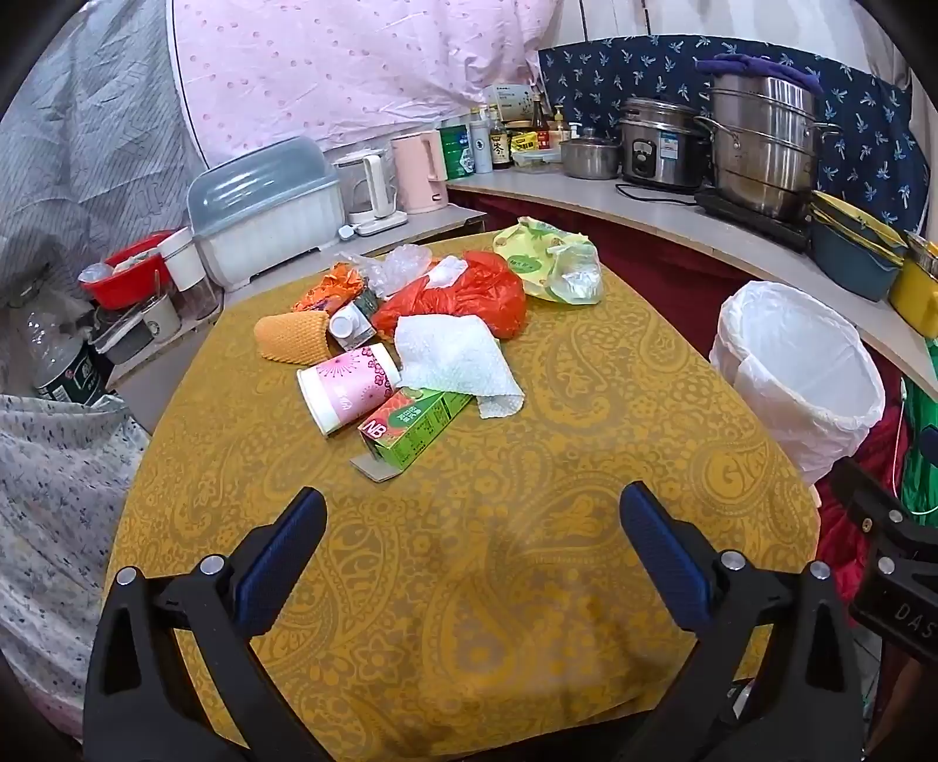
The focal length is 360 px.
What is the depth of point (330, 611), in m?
0.191
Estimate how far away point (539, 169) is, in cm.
97.6
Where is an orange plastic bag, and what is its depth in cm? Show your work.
Pixel: (490, 292)
Edges: (395, 294), (524, 295)
Apparent span = √((524 − 395)² + (295 − 294)²) = 129 px
Actual span ≈ 13.4 cm
Distance from the camera = focal length × actual span / apparent span = 360 × 13.4 / 129 = 37.4 cm
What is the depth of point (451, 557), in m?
0.216
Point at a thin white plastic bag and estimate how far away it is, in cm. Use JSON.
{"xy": [777, 326], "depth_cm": 38.6}
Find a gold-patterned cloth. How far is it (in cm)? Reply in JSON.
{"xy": [473, 601], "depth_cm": 19.2}
